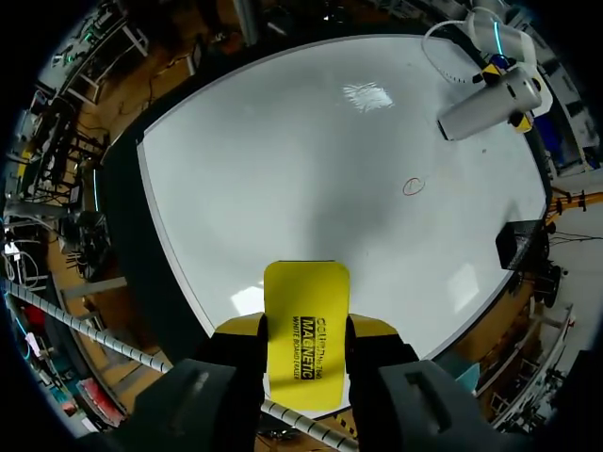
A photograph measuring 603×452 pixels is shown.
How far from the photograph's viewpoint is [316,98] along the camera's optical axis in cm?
24.1

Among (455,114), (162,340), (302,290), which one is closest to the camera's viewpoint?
(302,290)

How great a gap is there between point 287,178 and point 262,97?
14.0 cm

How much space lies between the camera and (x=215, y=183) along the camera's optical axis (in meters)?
0.237

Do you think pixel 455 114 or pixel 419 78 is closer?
pixel 455 114

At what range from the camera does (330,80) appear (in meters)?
0.242

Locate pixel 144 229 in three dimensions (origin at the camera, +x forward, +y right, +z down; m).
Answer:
(0.235, -0.253, -0.002)

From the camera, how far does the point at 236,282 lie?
23.3 centimetres

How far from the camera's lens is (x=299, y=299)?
9.9 cm

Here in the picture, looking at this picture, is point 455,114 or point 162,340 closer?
point 455,114

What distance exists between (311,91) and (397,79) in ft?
0.528

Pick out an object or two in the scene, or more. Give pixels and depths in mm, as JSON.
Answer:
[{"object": "yellow eraser", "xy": [306, 330], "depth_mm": 97}]

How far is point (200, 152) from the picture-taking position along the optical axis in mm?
238

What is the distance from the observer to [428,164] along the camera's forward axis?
23.9 cm

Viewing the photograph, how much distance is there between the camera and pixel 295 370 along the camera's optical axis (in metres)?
0.093

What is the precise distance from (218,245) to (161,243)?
0.099 m

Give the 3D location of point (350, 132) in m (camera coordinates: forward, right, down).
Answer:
(0.240, 0.058, -0.132)
